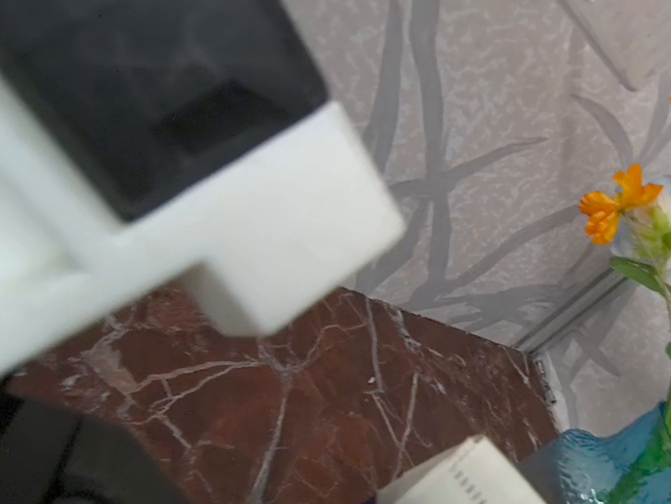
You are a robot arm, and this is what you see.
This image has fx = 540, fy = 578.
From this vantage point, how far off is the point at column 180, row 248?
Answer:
74 mm
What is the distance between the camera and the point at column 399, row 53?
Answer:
450 mm
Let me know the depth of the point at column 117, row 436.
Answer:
125 mm
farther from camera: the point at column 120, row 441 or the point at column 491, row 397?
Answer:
The point at column 491, row 397
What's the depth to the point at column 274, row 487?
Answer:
378 mm
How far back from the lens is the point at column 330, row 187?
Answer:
76 mm
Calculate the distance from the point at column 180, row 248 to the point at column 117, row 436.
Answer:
68 mm
